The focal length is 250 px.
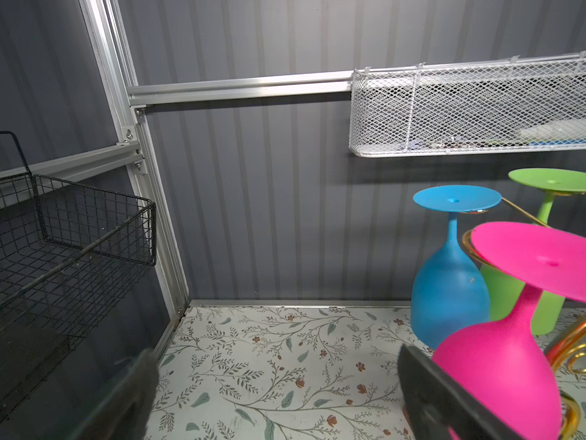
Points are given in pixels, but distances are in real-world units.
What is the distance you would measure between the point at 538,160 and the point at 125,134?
0.801m

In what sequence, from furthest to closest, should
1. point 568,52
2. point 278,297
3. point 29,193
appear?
1. point 278,297
2. point 568,52
3. point 29,193

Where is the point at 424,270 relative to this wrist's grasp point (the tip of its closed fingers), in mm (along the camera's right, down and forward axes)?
(167, 7, 219)

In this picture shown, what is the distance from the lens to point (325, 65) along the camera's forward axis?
17.62 inches

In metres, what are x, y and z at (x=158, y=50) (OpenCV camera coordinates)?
(-0.252, -0.293, 0.442)

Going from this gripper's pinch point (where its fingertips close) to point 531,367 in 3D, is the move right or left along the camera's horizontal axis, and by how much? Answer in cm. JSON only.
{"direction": "right", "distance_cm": 16.2}

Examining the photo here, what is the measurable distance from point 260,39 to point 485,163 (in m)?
0.483

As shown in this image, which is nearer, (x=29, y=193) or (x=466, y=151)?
(x=29, y=193)

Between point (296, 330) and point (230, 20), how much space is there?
57.6 cm

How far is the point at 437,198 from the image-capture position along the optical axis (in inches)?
11.08

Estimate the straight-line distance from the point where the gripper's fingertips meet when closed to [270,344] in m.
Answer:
0.462

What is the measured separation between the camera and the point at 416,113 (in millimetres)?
365

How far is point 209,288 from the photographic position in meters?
0.653

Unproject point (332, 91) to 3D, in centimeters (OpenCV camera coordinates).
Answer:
(6.8, -21.3, 44.3)

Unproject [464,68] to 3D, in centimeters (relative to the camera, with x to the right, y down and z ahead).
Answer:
(25.4, -21.1, 38.5)

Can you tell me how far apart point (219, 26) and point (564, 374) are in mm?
821

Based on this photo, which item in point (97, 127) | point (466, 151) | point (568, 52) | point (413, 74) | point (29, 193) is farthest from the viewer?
point (568, 52)

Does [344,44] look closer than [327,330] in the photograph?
Yes

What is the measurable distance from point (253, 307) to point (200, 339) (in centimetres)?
13.7

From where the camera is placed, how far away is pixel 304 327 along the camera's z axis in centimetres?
54.9

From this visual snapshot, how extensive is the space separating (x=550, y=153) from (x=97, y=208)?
837 millimetres

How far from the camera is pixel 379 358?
48.3cm

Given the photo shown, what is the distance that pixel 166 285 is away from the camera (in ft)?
1.965

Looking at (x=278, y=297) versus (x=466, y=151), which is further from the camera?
(x=278, y=297)

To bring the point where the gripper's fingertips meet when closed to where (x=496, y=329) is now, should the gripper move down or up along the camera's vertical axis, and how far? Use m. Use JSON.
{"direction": "down", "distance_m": 0.023}

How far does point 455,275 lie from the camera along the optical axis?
284 millimetres

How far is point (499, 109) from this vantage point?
1.307 feet
